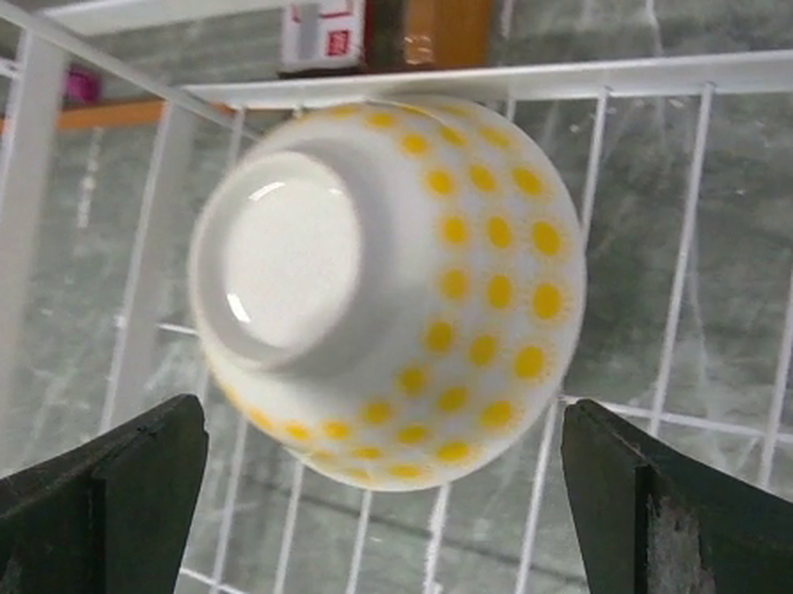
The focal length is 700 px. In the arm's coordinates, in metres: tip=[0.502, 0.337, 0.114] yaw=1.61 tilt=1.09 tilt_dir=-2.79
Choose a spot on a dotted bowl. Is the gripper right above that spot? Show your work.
Dotted bowl: at (414, 289)
Where the gripper would land: (445, 408)
Offset right in the image ≈ 0.000 m
Offset up in the image ≈ 0.026 m
Image right, in the arm's axes = (cos(yaw), sin(yaw)) = (cos(1.61), sin(1.61)) = (-0.039, 0.999)
Image up, in the arm's axes = (-sin(yaw), cos(yaw)) = (-0.999, -0.039)
Move = offset right · image right + offset up · image up = 0.000 · (-0.039, 0.999) + 0.026 · (-0.999, -0.039) = (-0.026, -0.001) m
Goal = tip + move = (0.502, 0.337) + (-0.026, -0.001) = (0.476, 0.336) m
Distance to move = √((-0.026)² + (-0.001)²) = 0.026 m
Lined up (within 0.02 m)? 0.026 ≥ 0.02, so no
